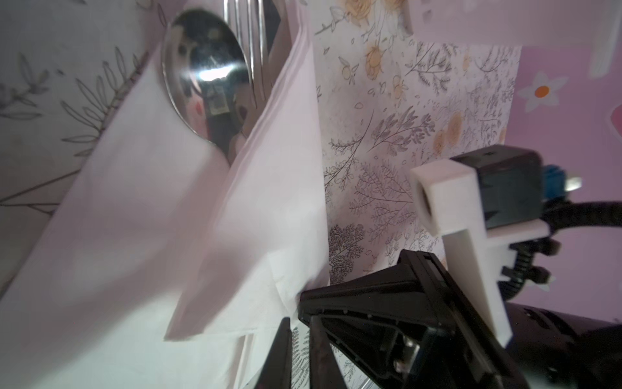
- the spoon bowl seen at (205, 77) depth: 9.5 centimetres.
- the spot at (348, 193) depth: 17.2 centimetres.
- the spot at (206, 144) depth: 10.1 centimetres.
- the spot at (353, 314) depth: 13.9 centimetres.
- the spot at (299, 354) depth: 17.7 centimetres.
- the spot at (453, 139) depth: 27.1 centimetres.
